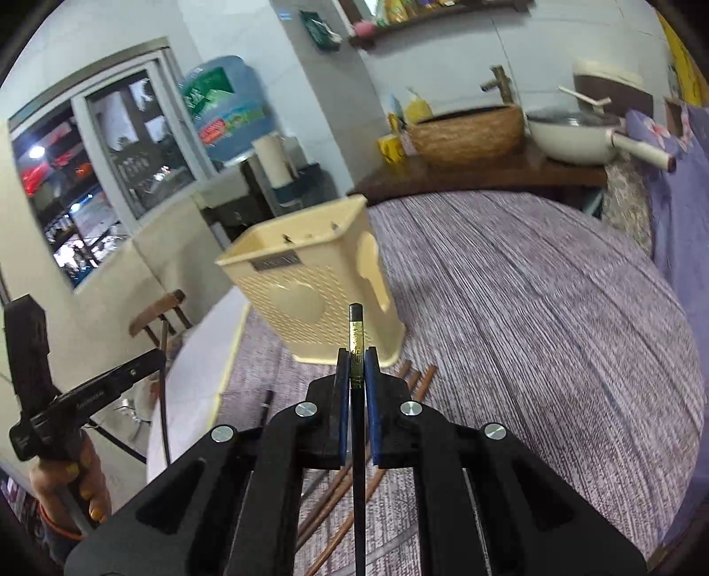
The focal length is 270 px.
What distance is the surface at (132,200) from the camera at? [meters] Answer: Approximately 0.729 meters.
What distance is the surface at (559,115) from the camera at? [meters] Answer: Approximately 0.419 meters.
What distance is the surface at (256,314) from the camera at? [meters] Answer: Approximately 0.436 meters.
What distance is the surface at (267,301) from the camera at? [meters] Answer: Approximately 0.250 meters.
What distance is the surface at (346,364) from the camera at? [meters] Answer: Approximately 0.111 meters.
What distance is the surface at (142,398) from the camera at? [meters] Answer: Approximately 0.541 meters.
